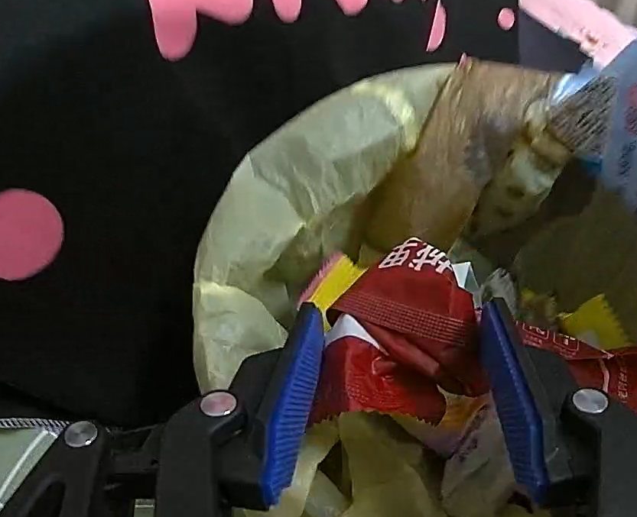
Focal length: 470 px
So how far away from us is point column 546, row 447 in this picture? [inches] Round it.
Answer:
3
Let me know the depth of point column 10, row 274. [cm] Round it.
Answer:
14
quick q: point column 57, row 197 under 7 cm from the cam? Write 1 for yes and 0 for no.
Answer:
0
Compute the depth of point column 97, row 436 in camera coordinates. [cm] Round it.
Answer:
8
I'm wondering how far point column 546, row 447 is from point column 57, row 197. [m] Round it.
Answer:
0.16
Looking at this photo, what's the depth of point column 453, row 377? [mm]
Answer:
125
